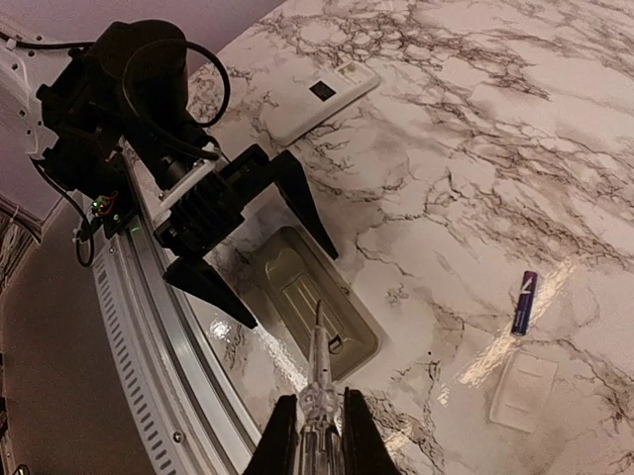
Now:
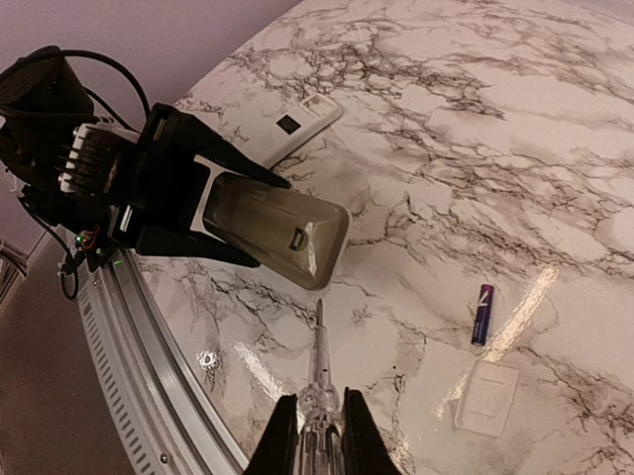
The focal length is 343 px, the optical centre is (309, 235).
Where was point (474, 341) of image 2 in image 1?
[514, 331]
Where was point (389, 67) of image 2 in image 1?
[429, 39]
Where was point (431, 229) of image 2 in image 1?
[473, 208]
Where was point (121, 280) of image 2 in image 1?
[138, 248]
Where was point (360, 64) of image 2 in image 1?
[397, 34]
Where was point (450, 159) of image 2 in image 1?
[493, 137]
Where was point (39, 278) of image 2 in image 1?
[53, 244]
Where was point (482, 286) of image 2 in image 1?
[526, 273]
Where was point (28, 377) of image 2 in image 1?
[39, 345]
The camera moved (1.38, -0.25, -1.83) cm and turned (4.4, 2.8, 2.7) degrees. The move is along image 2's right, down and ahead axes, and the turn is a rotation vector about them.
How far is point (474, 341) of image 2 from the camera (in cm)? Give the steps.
Match in image 1: (514, 331)
Lens distortion: too large to triangulate
Estimated depth: about 20.6 cm
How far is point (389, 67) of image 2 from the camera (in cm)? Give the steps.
Match in image 1: (429, 39)
Lens distortion: too large to triangulate
Estimated depth: about 39.4 cm
